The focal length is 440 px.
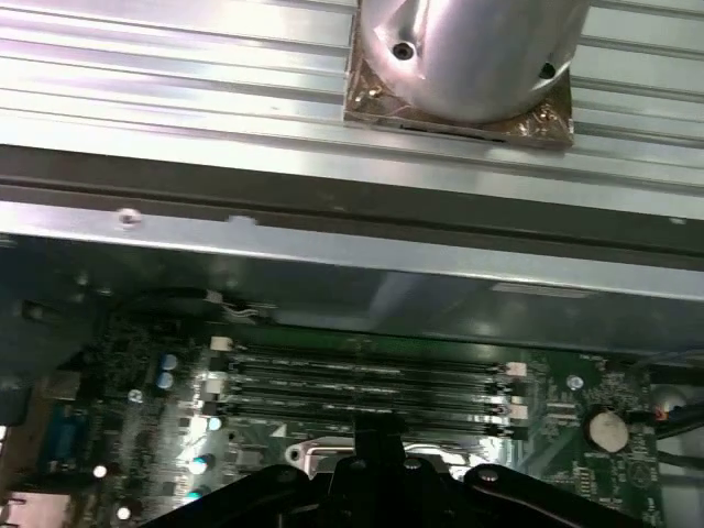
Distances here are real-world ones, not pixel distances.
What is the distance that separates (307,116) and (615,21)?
0.25 m

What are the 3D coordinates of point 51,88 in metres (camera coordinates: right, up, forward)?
(-0.196, 0.119, 0.283)

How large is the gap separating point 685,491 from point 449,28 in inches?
11.33

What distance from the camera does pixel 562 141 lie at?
0.30 meters

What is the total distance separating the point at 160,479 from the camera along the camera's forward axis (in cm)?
20.8

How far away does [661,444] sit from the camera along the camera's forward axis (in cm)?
24.3

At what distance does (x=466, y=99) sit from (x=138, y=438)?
0.27 m

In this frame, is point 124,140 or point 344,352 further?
point 124,140

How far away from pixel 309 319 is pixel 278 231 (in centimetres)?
12.7

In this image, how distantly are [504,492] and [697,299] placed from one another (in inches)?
2.39

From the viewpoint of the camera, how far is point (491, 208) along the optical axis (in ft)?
0.31

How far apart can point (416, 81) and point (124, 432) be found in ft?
0.85

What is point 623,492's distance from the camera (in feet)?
0.73

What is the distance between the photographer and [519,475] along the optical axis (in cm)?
10.6

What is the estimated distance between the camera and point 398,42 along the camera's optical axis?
0.27 metres

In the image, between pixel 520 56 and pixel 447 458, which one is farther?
pixel 520 56

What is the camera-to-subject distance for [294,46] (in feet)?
1.02

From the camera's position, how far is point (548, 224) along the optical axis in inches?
3.67

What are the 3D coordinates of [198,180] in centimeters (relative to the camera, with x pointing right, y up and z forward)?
(-3.2, 1.9, 9.2)

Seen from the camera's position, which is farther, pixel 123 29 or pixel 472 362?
pixel 123 29

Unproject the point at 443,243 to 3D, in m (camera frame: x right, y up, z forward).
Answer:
(0.020, 0.005, 0.093)

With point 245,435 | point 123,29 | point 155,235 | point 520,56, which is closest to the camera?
point 155,235

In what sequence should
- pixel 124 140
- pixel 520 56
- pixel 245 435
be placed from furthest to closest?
pixel 124 140 → pixel 520 56 → pixel 245 435
